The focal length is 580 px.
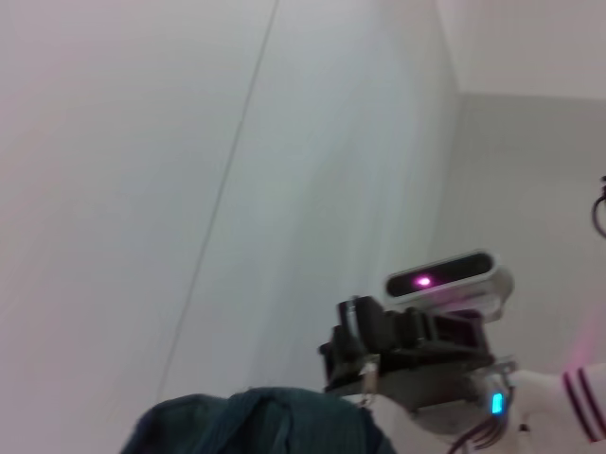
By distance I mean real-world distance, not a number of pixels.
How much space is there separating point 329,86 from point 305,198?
197 millimetres

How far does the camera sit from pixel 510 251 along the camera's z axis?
1.614 m

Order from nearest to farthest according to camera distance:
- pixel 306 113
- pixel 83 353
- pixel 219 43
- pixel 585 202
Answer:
1. pixel 83 353
2. pixel 219 43
3. pixel 306 113
4. pixel 585 202

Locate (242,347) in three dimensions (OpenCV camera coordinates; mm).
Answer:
(-75, 164, 804)

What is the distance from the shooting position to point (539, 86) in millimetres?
1757

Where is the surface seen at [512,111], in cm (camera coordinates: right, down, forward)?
(65.0, -36.0, 175.2)

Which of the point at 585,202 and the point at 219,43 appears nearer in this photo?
the point at 219,43

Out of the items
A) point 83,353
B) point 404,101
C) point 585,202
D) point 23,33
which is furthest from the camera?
point 585,202

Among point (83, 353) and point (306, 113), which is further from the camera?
point (306, 113)

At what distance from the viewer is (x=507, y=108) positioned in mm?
1760

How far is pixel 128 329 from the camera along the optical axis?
599 millimetres

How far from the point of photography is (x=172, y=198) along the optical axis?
63.7 centimetres

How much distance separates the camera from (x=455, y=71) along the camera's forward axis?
1708 millimetres

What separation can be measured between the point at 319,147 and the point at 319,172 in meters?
0.042

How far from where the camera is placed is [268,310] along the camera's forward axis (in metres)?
0.855

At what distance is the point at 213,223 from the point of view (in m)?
0.710

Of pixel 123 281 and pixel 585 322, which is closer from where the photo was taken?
pixel 123 281

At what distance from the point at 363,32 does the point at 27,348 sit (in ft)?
2.684

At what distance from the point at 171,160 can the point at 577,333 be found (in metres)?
1.272

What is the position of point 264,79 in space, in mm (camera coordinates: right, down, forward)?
(-43, -203, 781)

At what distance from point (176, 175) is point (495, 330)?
1180 mm

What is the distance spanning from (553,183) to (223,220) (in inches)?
48.59

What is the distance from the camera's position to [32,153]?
0.473 meters
